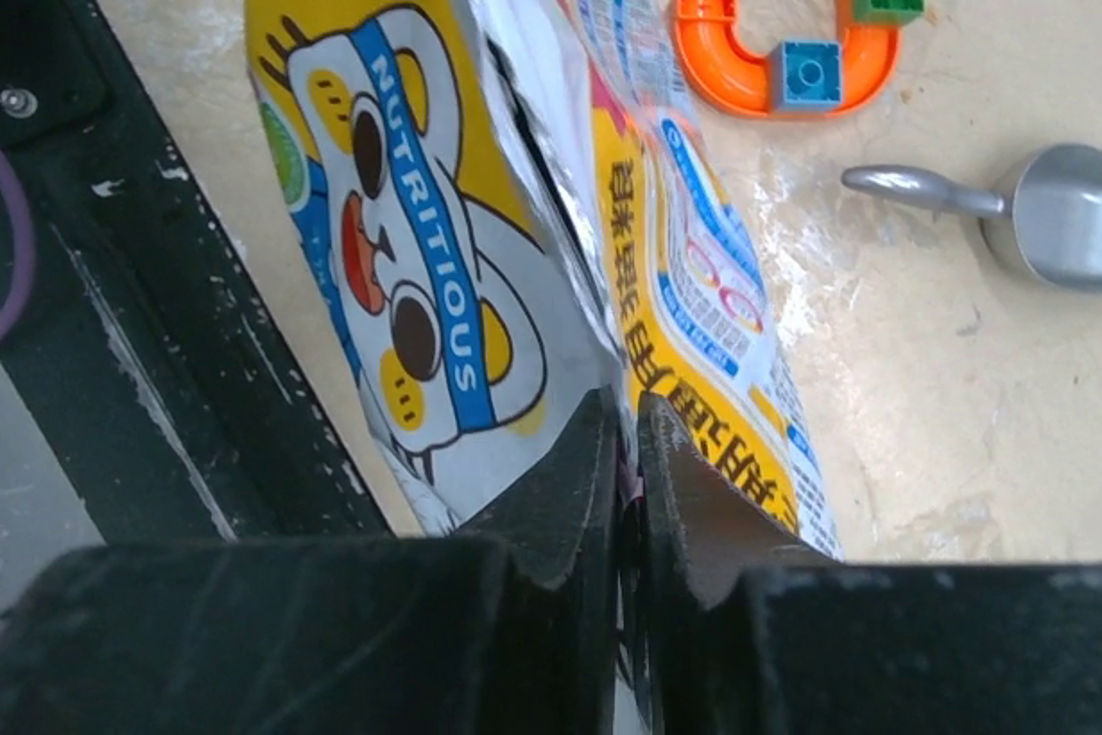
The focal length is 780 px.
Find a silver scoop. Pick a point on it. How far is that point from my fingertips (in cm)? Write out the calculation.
Where the fingertips would meet: pixel (628, 453), depth ~ 14.8 cm
Silver scoop: pixel (1083, 216), depth ~ 44.4 cm
Forward = object depth - fingertip depth = 44.4 - 14.8 = 29.6 cm
Right of the fingertips ~ 25.8 cm
Down from the fingertips ~ -8.3 cm
Distance = sqrt(forward**2 + right**2 + down**2) = sqrt(29.6**2 + 25.8**2 + (-8.3)**2) = 40.1 cm
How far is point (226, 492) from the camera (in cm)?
37.0
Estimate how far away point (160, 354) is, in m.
0.365
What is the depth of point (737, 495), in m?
0.096
